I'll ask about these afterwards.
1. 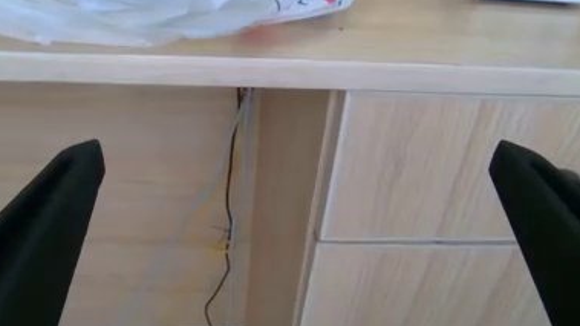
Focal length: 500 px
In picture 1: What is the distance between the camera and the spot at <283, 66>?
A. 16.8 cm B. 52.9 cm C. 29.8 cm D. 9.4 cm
C
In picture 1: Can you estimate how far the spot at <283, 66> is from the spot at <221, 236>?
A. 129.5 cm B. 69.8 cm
B
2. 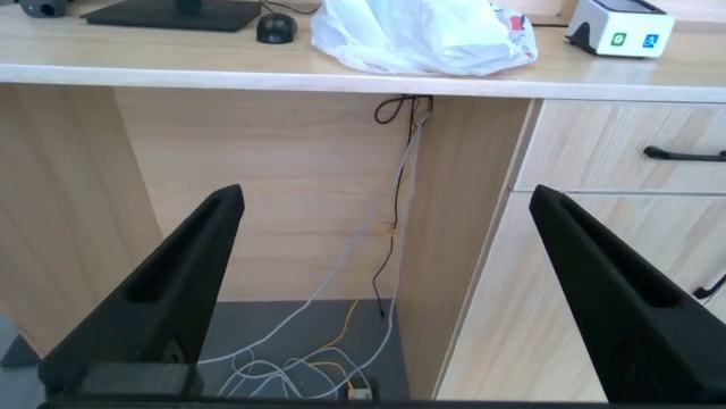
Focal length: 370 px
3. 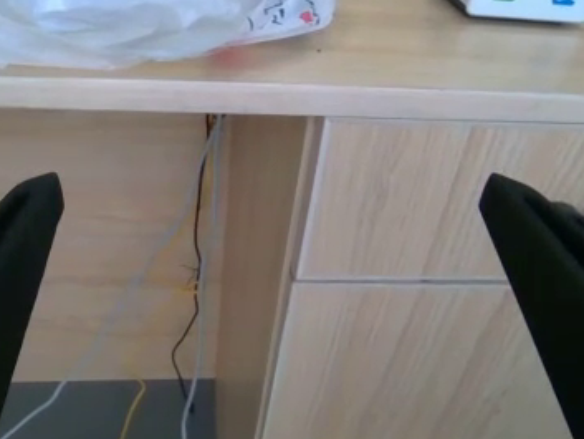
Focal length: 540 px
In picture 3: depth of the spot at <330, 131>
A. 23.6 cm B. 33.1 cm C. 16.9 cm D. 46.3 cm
B
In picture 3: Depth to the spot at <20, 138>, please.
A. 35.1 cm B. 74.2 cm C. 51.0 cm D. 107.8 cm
B
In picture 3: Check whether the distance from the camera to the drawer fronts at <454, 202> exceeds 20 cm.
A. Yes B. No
A
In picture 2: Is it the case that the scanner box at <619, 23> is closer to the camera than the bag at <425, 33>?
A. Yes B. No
B
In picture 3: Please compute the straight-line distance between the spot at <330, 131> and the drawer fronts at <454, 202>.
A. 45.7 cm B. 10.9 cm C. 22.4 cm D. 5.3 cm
B
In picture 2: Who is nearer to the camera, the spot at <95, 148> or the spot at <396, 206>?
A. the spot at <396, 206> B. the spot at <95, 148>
B
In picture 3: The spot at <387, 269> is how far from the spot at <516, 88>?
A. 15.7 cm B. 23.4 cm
A
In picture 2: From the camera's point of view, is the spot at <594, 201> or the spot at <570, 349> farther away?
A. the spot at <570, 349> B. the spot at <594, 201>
A
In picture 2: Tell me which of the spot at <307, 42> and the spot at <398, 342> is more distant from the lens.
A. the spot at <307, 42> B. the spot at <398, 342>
B
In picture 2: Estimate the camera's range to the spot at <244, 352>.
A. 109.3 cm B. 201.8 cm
A
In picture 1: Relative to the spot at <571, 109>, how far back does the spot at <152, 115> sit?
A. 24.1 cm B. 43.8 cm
B
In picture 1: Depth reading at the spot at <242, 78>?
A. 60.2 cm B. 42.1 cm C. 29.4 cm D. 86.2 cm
C
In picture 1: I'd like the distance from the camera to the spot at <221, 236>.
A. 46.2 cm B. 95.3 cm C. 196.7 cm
B
